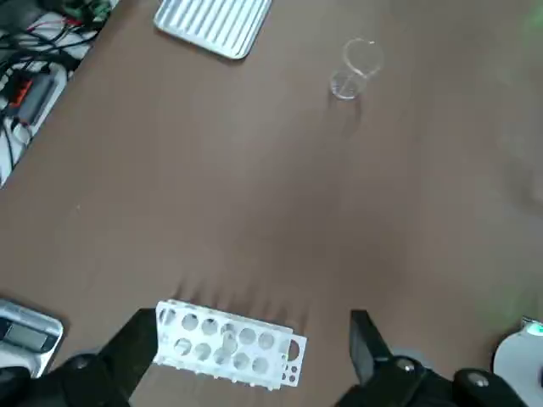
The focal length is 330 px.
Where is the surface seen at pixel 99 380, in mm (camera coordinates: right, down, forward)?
(-46, 46, 86)

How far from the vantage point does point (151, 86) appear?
0.634 metres

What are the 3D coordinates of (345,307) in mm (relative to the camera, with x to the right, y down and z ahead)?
(133, 182, 601)

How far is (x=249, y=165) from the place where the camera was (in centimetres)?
63.1

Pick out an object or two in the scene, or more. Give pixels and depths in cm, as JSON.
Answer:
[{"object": "test tube rack", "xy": [226, 342], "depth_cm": 47.0}]

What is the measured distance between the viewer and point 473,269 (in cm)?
65.9

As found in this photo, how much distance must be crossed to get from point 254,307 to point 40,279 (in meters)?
0.354

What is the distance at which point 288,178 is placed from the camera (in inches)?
25.12

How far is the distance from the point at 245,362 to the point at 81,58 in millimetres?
626

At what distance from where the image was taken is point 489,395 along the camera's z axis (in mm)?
82

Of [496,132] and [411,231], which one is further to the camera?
[496,132]

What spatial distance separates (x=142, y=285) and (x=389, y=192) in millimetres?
499

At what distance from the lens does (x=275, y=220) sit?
0.615 meters

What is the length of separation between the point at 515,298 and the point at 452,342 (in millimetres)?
171

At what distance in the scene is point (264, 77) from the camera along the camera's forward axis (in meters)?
0.677

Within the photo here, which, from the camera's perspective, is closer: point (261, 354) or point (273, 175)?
point (261, 354)

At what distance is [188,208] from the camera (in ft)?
1.952

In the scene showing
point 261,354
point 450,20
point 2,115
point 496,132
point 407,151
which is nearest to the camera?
point 261,354
